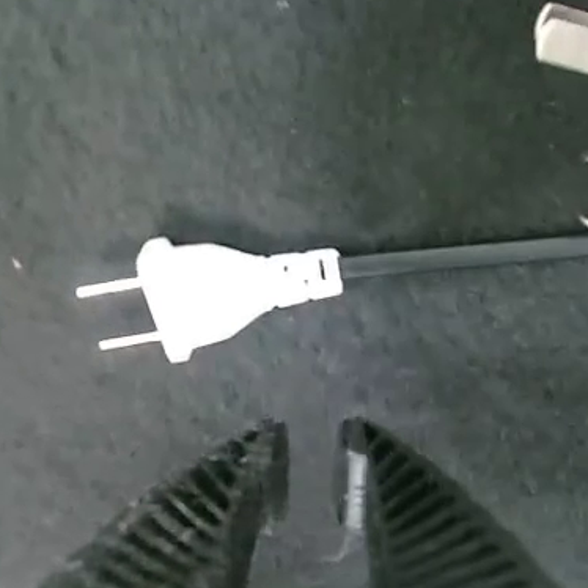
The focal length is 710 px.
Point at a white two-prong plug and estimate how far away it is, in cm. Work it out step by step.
Pixel: (224, 283)
Opposite edges: (194, 244), (233, 335)
Apparent size = sqrt((233 - 194)^2 + (335 - 244)^2) = 99 px
Real size: about 2.2 cm
Distance = focal length * real size / apparent size = 710 * 2.2 / 99 = 15.8 cm
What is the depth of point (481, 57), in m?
0.132
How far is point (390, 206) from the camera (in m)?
0.146
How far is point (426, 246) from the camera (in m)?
0.150
